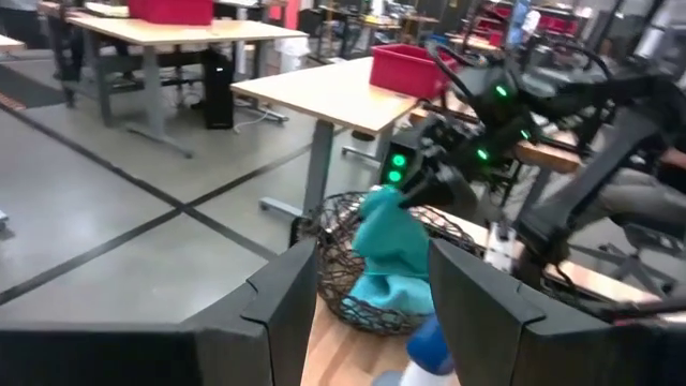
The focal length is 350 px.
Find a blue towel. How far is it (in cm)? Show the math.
Pixel: (391, 237)
Opposite edges: (390, 309), (397, 191)
Span in the image = sqrt((397 - 390)**2 + (309 - 191)**2) = 118 px
True span ~ 17.5 cm
Depth = focal length * true span / span in the image = 350 * 17.5 / 118 = 51.9 cm
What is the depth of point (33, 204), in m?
2.035
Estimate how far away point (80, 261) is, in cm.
172.7
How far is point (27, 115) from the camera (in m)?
3.011
